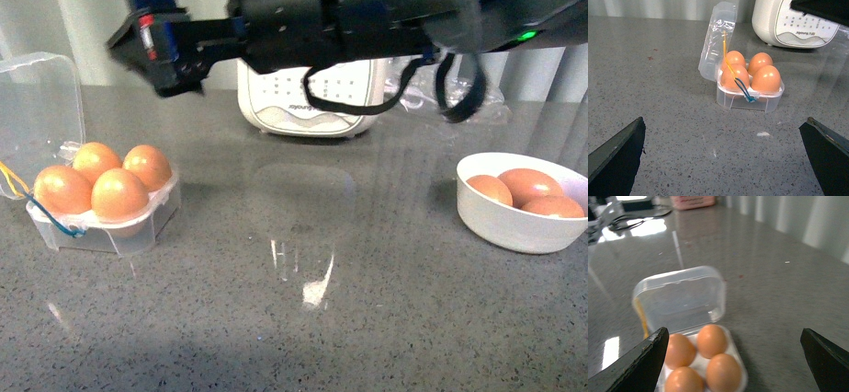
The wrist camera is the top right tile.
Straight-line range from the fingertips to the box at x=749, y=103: 0.183 m.
